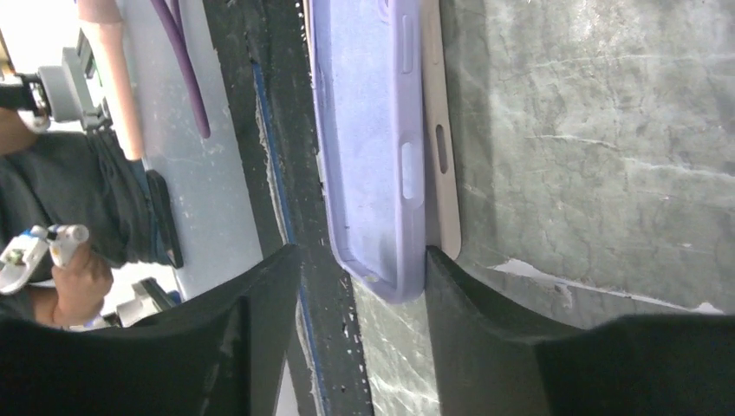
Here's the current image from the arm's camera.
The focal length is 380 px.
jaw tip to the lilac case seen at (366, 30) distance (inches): 3.6
